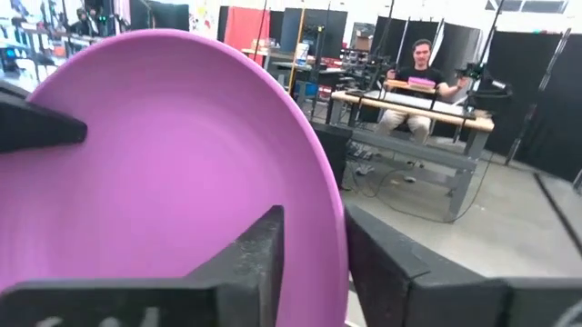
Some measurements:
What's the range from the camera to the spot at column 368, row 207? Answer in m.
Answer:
2.50 meters
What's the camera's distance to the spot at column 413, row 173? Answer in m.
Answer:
3.08 meters
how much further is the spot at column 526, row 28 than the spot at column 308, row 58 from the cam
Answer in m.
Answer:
1.23 meters
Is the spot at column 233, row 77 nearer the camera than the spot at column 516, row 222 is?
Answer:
yes
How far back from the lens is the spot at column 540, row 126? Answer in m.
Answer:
4.17 meters
